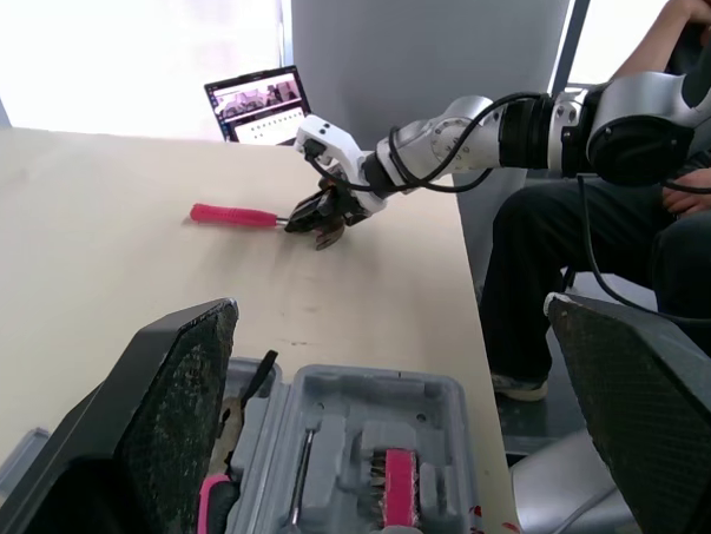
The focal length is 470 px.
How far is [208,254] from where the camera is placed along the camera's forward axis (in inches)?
18.75

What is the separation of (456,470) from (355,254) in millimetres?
257

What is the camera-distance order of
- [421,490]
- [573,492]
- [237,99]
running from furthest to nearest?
[237,99]
[573,492]
[421,490]

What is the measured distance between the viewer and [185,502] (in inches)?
2.82

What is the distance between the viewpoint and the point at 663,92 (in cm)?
31.6

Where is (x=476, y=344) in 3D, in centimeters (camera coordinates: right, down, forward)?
(9.9, 6.4, 37.6)

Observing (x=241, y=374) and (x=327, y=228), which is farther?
(x=327, y=228)

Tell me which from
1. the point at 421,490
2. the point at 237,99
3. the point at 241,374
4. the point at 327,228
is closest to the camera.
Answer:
the point at 421,490

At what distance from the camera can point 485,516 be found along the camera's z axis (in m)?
0.27

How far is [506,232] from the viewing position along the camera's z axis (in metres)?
0.93

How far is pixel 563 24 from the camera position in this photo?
3.267 feet

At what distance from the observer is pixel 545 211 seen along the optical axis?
896 millimetres

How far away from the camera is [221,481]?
0.26 metres

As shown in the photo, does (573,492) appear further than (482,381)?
Yes

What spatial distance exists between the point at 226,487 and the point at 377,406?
0.11 meters

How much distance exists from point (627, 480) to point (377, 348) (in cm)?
29.7

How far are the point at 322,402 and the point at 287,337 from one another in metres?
0.08

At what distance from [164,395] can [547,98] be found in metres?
0.39

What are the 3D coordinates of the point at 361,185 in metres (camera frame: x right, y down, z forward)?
(0.006, -0.079, 0.451)

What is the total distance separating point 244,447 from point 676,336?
0.26 metres

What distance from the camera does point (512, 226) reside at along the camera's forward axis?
0.92m

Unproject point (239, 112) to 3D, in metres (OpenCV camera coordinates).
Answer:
(-0.237, -0.317, 0.942)

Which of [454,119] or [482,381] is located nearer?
[482,381]
